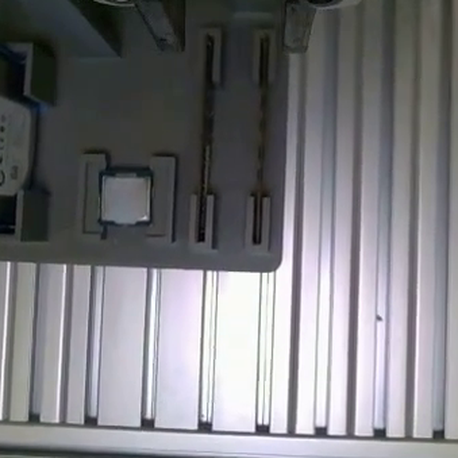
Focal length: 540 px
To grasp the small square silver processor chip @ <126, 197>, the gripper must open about 0.033 m.
